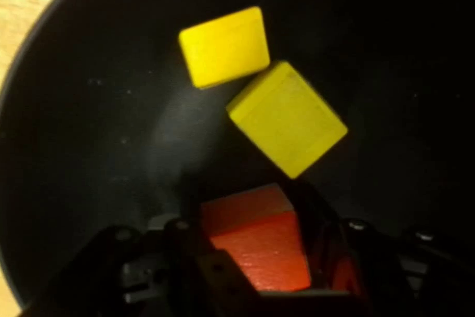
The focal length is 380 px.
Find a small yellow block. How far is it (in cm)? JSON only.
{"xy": [281, 114], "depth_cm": 13.7}
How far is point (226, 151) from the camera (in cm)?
16.6
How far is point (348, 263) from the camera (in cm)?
10.1
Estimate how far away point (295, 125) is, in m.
0.14
